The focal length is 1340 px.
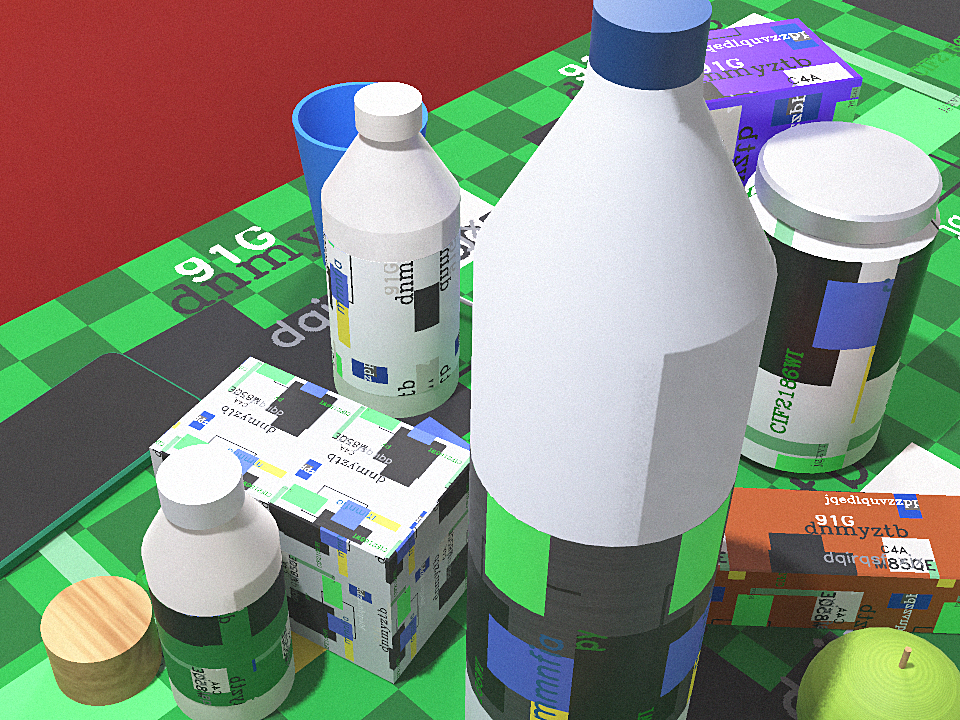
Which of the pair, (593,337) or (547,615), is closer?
(593,337)

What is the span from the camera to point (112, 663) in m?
0.53

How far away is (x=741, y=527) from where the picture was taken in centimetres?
57.2

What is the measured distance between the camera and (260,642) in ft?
1.67

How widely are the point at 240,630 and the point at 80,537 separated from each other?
146mm

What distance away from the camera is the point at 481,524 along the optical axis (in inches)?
17.24

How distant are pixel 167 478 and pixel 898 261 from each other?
311mm

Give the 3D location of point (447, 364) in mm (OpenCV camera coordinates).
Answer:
(-16, 2, 668)

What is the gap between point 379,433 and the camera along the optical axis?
21.74 inches

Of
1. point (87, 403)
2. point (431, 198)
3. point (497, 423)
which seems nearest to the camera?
point (497, 423)

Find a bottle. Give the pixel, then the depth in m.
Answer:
(393, 260), 0.608 m

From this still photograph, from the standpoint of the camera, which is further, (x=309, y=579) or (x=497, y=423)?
(x=309, y=579)

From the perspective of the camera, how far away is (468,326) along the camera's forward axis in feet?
2.39

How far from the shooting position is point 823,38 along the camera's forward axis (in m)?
0.99

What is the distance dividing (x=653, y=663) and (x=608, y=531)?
7.4 cm

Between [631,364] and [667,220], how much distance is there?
40 millimetres

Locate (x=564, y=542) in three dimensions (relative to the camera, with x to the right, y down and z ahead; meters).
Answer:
(0.026, 0.056, 0.409)

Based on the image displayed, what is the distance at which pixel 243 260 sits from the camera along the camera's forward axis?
2.527ft
